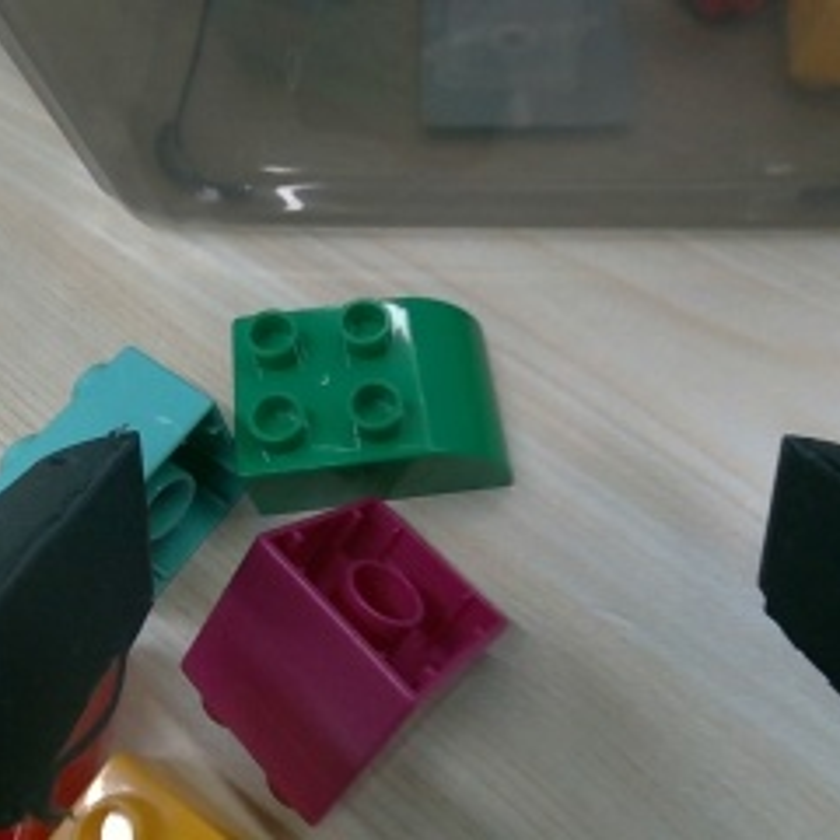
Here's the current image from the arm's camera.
Is the measured width of the magenta plastic building brick at x=348, y=624 below 0.02 metres? (Y/N)
N
Within the camera frame, is the magenta plastic building brick at x=348, y=624 situated up or down from the green curved brick at x=365, y=397?
down
